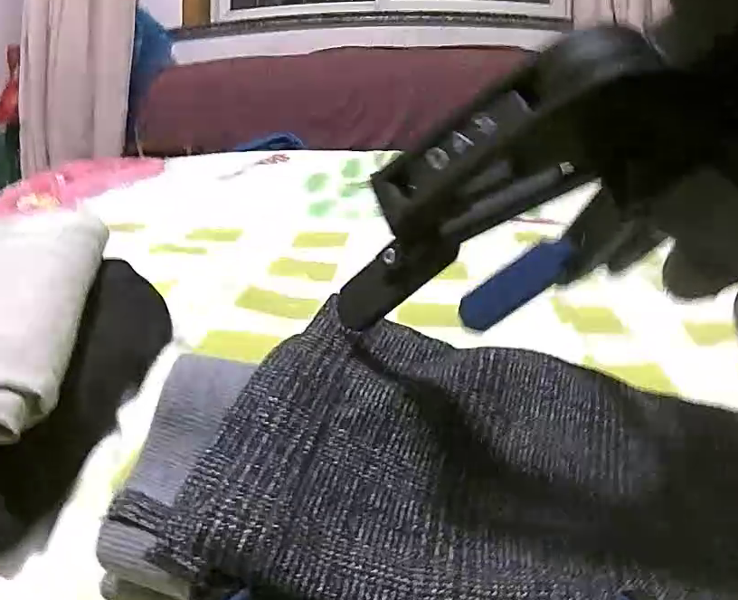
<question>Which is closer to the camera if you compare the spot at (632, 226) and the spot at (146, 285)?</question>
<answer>The spot at (632, 226).</answer>
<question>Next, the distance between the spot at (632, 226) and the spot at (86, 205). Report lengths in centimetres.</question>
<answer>88.0cm.</answer>
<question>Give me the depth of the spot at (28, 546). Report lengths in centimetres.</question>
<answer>21.0cm.</answer>
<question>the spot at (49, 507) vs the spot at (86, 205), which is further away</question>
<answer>The spot at (86, 205).</answer>
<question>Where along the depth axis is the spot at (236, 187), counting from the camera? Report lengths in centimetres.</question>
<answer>96.9cm.</answer>
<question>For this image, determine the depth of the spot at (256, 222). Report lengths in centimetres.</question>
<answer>72.4cm.</answer>
